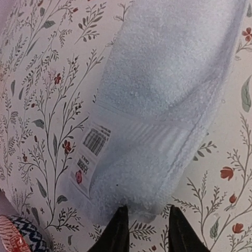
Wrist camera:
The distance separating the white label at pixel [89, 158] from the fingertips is 0.110m.
